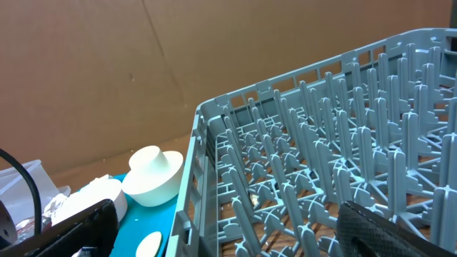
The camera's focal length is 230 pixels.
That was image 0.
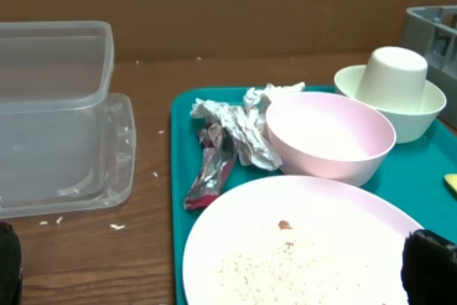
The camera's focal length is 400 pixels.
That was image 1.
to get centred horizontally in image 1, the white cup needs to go left.
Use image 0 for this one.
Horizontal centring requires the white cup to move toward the right.
